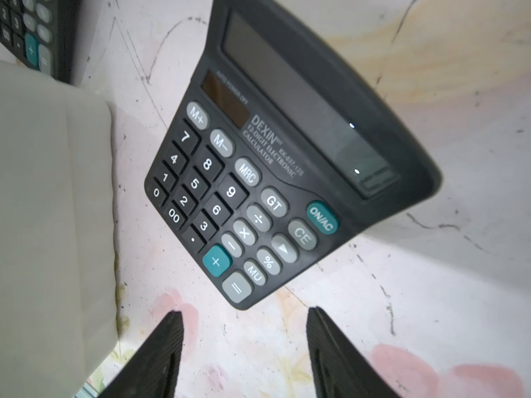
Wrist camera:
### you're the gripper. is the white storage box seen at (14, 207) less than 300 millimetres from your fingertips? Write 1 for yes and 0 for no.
1

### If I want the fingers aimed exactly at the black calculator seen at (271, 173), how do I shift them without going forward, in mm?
Right 14 millimetres; up 44 millimetres

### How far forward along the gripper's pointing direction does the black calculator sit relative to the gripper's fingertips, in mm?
48 millimetres

